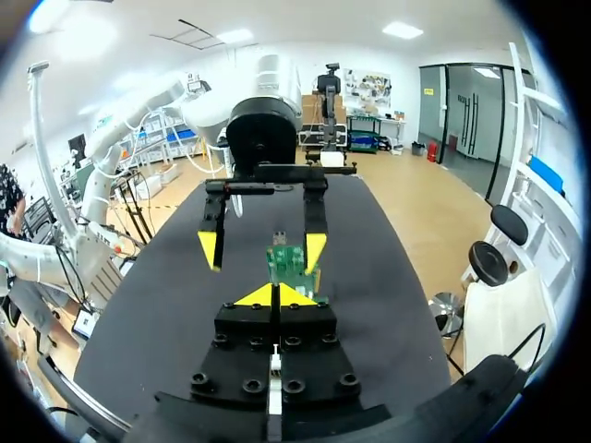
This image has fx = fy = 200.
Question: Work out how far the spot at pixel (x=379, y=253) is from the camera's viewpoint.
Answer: approximately 0.39 m

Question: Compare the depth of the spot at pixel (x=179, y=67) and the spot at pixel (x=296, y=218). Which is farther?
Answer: the spot at pixel (x=179, y=67)

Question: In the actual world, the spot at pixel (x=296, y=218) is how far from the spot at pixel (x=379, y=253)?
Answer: approximately 0.24 m

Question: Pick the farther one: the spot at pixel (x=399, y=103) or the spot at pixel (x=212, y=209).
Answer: the spot at pixel (x=399, y=103)

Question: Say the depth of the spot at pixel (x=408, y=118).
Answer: approximately 3.46 m

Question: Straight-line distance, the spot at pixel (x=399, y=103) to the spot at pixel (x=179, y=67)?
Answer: approximately 5.05 m

